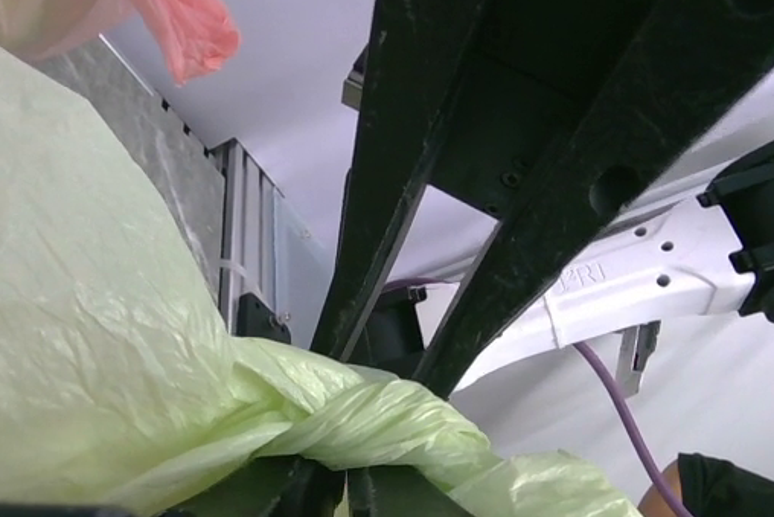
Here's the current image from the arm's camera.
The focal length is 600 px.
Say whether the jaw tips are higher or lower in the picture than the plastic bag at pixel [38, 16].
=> Lower.
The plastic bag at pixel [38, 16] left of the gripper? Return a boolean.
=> True
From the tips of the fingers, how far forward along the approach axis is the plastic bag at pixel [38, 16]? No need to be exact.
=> About 21 centimetres.
